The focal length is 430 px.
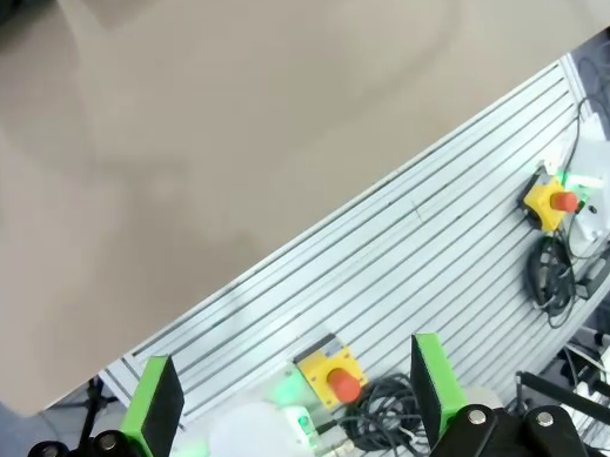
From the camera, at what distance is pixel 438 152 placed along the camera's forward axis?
658mm

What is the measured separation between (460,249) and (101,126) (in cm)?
57.7

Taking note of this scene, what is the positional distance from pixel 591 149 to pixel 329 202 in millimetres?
601

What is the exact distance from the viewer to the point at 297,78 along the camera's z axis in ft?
1.414

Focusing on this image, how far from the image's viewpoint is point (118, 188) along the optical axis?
1.269ft

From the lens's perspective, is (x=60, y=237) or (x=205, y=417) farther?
(x=205, y=417)

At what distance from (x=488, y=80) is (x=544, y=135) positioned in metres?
0.317

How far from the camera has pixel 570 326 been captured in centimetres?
82.2

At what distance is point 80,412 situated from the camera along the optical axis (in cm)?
122.0

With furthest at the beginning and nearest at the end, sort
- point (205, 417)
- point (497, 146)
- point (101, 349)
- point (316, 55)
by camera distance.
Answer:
1. point (497, 146)
2. point (205, 417)
3. point (316, 55)
4. point (101, 349)

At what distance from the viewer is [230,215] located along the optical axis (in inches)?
16.80

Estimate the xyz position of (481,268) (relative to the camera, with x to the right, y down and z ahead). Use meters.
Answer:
(0.314, 0.070, 0.717)

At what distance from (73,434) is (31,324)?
45.92 inches

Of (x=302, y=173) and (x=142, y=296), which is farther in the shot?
(x=302, y=173)

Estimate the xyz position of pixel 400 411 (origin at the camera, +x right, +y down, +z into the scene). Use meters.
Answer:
(0.163, 0.310, 0.668)

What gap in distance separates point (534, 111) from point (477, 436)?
796mm

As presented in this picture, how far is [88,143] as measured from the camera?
37.2 cm

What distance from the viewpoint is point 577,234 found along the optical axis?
774 mm

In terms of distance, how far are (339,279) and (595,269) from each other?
0.618 metres

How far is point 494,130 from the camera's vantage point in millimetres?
691

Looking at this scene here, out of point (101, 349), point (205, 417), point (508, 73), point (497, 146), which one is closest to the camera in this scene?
point (101, 349)

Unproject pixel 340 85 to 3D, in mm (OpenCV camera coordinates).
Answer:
(39, -156, 447)

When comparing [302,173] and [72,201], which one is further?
[302,173]
